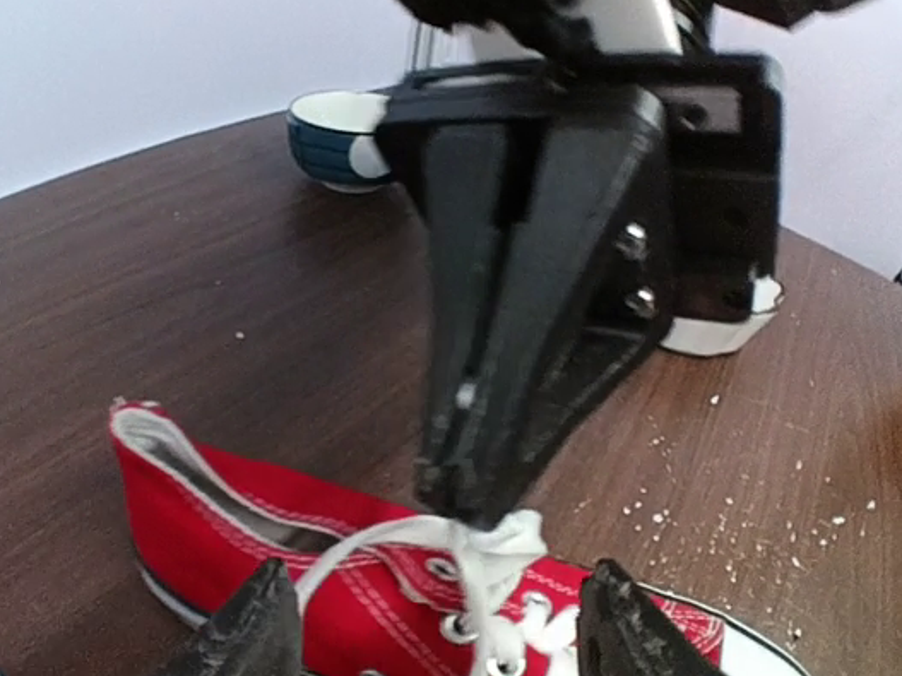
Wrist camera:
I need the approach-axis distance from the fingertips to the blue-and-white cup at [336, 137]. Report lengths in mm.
353
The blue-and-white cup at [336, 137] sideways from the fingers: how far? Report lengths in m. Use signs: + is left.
0.075
